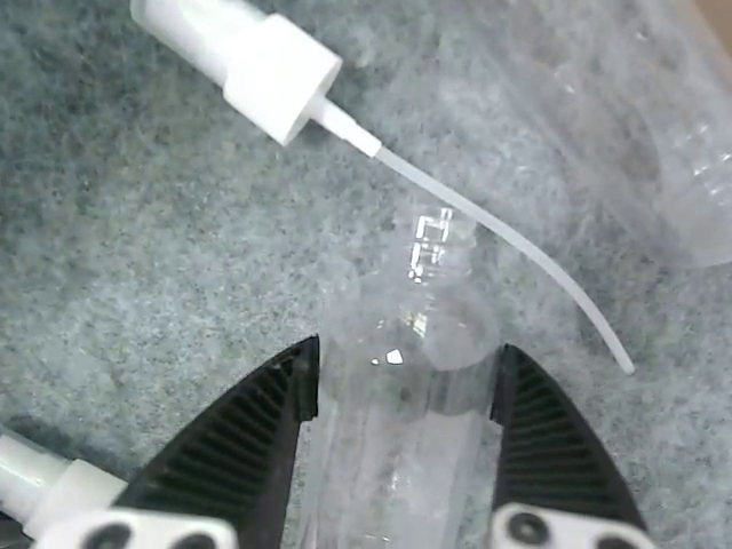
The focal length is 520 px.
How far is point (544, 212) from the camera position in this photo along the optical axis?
0.144 meters

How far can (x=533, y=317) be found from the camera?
153 millimetres

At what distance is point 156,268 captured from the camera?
0.146 meters

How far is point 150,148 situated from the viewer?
0.450 feet

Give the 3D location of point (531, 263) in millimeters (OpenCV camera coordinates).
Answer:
(49, -2, 148)

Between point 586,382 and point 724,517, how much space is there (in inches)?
3.00

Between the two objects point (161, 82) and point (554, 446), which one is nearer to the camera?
point (554, 446)

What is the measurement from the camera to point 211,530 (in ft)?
0.242

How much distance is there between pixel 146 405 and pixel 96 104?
8.7cm

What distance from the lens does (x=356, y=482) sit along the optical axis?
157 mm

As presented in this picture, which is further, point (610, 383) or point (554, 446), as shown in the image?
point (610, 383)

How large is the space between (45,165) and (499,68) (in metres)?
0.121

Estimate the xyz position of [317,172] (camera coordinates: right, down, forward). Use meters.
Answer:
(-0.012, -0.027, 0.140)

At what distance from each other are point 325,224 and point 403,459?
0.239ft

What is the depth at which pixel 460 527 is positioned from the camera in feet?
0.563

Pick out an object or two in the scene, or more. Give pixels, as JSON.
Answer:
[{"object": "clear uncapped plastic bottle", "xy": [430, 286]}]

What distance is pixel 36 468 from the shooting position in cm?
14.2
